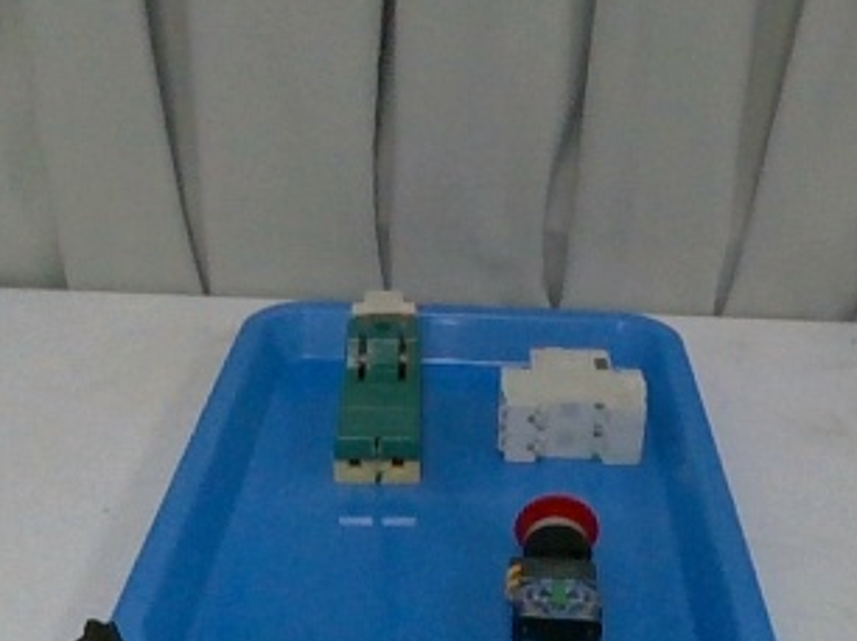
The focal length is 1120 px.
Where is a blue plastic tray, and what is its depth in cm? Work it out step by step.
Pixel: (284, 580)
Opposite edges: (165, 495), (736, 515)
Apparent span = sqrt((736 - 165)^2 + (515 - 495)^2) = 571 px
True span: about 26.3 cm
Depth = focal length * true span / apparent span = 1120 * 26.3 / 571 = 51.6 cm
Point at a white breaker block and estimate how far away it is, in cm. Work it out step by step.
Pixel: (569, 404)
Opposite edges: (502, 403), (645, 407)
Apparent span = sqrt((645 - 502)^2 + (407 - 403)^2) = 143 px
True span: about 7.5 cm
Depth = focal length * true span / apparent span = 1120 * 7.5 / 143 = 58.7 cm
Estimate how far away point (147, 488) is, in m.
0.581
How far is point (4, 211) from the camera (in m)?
0.739
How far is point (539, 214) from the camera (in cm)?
71.8
